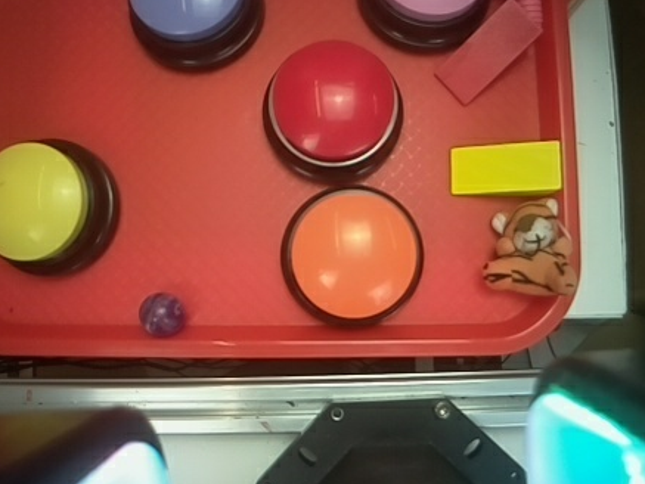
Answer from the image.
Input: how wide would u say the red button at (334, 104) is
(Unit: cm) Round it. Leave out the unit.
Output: 8
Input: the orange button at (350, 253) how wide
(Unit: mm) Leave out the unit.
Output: 83
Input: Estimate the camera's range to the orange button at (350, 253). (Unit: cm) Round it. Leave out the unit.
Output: 28
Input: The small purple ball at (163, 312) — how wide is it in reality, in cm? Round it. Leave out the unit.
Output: 3
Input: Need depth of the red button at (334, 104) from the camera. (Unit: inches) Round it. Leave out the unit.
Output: 11
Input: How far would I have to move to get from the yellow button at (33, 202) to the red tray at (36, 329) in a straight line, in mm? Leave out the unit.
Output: 84
